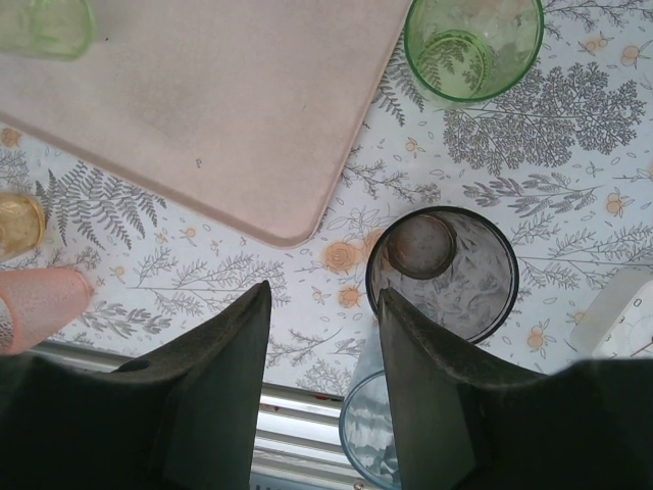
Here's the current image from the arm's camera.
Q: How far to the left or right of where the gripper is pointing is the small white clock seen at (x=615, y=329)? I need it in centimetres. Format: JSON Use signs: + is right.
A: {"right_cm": 23.2}
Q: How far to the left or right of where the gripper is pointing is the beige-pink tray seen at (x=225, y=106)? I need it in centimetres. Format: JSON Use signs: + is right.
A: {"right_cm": -9.2}
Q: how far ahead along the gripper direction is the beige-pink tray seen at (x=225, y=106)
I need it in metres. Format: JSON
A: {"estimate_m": 0.245}
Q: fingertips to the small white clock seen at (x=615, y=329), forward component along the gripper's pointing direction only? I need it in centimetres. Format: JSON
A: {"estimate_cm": 7.3}
